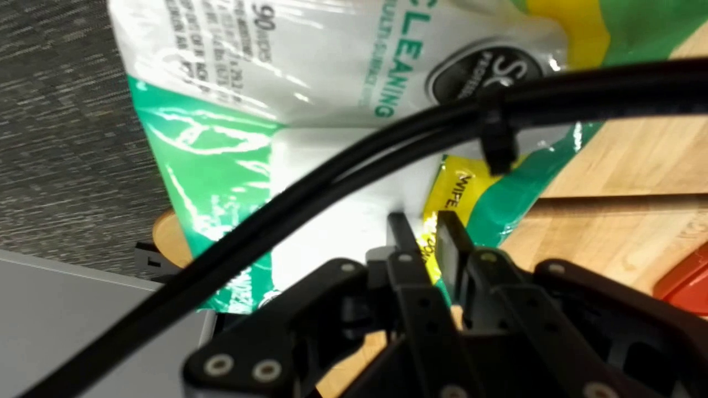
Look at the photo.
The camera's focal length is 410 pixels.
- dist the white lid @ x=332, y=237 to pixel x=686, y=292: 1 ft.
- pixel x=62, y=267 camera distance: 6 ft.
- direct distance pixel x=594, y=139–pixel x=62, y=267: 8 ft.
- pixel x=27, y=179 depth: 5 ft.
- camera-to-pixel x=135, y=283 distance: 7 ft.
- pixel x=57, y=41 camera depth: 4 ft.
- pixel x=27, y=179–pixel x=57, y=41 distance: 3 ft.
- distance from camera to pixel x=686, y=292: 1 ft.
